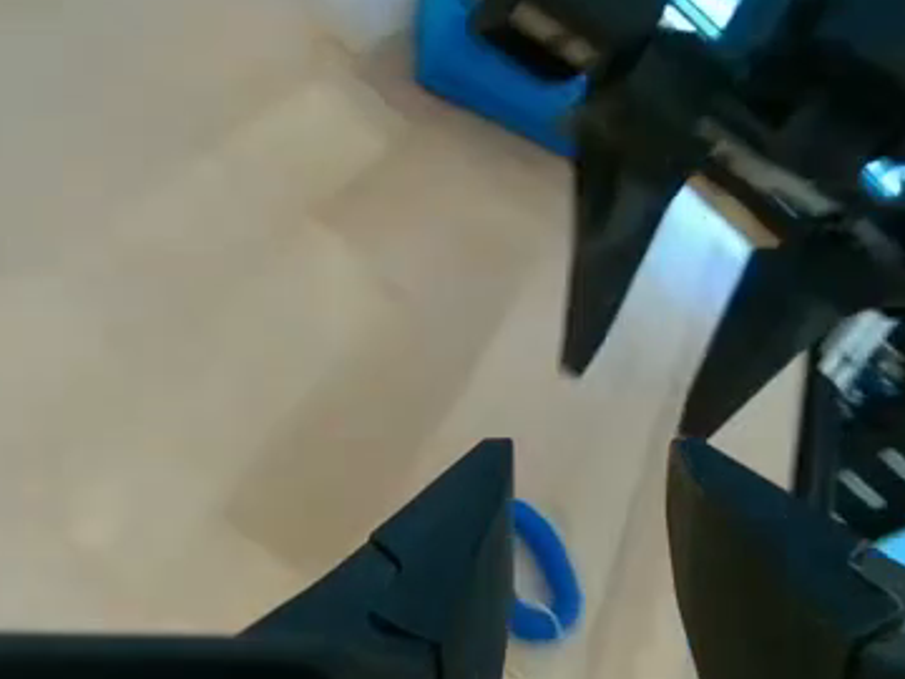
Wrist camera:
TCP aim correction toward the blue bin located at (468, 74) ... 3.5 centimetres to the left, 3.8 centimetres up
fingertips to the blue bin along approach axis ... 35.5 centimetres
